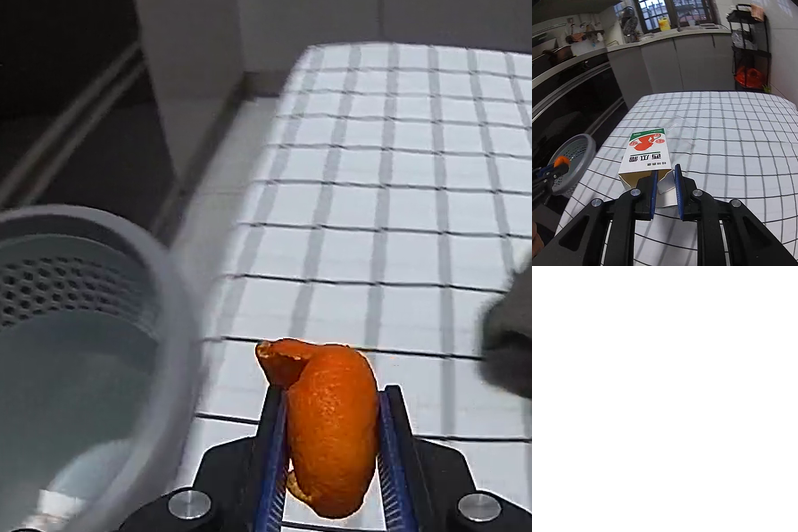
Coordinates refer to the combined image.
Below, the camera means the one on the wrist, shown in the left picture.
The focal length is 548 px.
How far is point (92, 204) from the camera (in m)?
0.70
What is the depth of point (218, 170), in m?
1.17
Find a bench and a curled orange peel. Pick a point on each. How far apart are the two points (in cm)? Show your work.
Bench: at (512, 167), depth ≈ 38.6 cm
Curled orange peel: at (329, 435), depth ≈ 10.4 cm
Gap across the image ≈ 17.0 cm
Depth gap = 38.6 - 10.4 = 28.2 cm
Total distance = √(gap across the image² + depth gap²) = √(17.0² + 28.2²) = 32.9 cm
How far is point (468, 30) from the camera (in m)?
1.19
